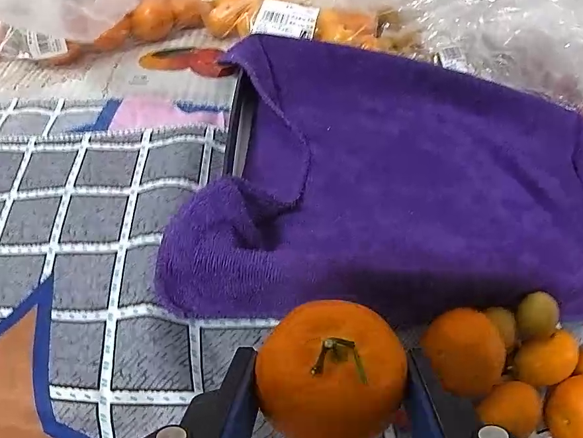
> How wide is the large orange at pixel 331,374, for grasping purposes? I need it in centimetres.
Just about 3.9 centimetres.
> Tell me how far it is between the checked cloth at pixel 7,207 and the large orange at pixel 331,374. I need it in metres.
Straight line: 0.216 metres.
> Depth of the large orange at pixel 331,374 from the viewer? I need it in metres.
The camera is 0.093 metres from the large orange at pixel 331,374.
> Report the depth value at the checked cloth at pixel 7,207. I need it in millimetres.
Approximately 181 millimetres.
